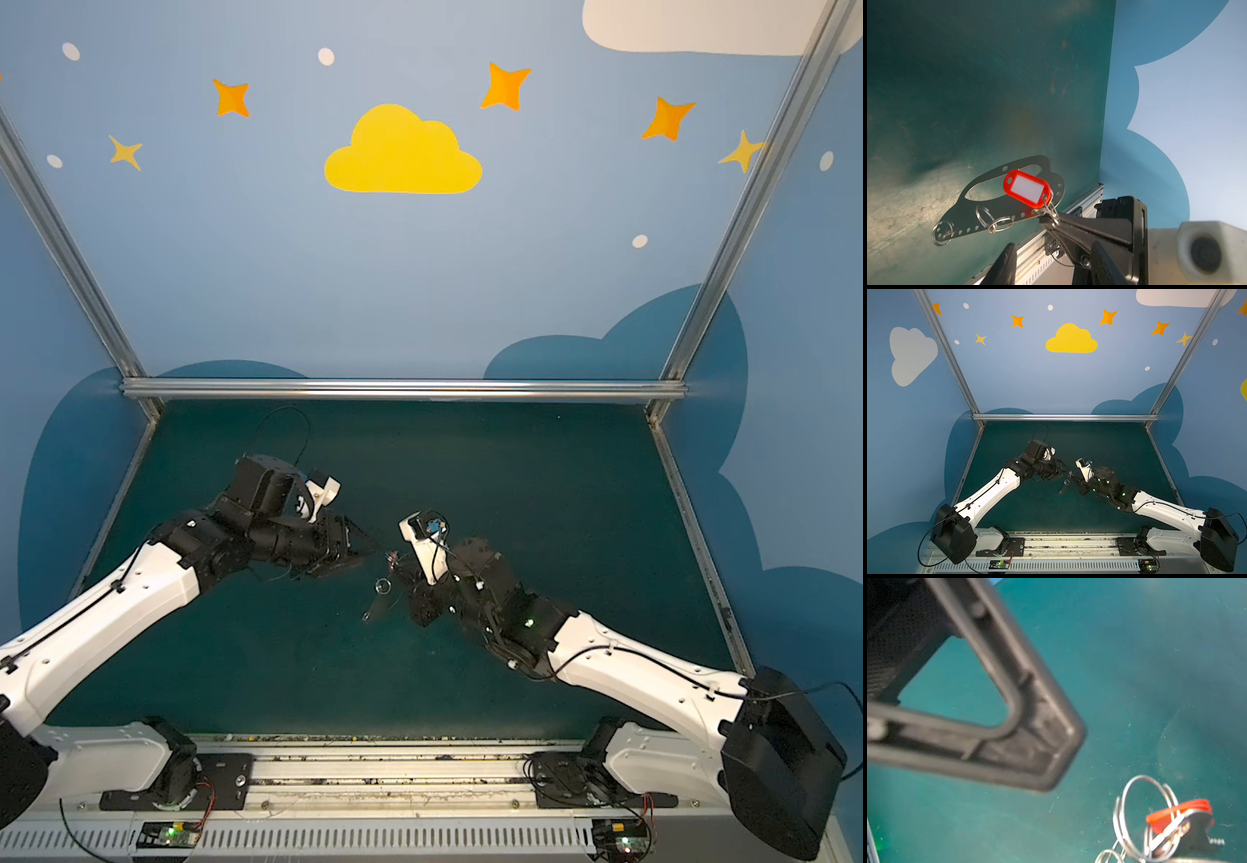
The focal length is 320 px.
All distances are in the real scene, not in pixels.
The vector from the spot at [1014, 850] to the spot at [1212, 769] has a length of 19.7 cm.
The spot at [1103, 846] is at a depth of 28.1 cm.
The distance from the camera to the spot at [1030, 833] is 32.2 cm.
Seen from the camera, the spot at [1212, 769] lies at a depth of 26.4 cm.
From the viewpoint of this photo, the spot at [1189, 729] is 29.4 cm away.
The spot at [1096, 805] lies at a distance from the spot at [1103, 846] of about 3.5 cm.
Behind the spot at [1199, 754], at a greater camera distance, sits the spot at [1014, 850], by 4.5 cm.
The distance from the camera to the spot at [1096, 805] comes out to 30.2 cm.
